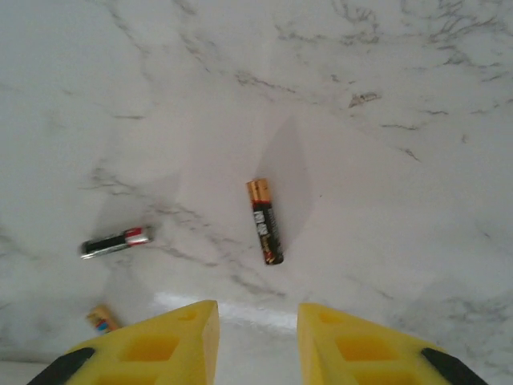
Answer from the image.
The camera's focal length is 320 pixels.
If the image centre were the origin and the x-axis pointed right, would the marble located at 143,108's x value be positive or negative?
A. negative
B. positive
A
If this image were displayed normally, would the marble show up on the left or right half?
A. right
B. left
B
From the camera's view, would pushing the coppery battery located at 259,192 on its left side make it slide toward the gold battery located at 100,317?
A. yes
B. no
B
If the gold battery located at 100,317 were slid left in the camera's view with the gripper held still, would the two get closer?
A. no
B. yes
A
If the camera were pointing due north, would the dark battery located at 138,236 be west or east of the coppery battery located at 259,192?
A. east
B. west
B
